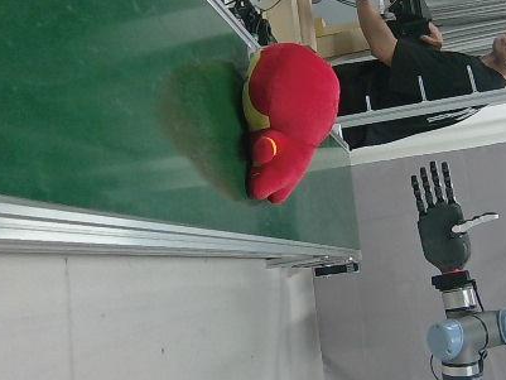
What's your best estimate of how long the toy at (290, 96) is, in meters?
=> Approximately 0.185 m
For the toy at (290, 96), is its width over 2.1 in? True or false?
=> True
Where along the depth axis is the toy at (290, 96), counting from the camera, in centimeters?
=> Approximately 67.6 cm
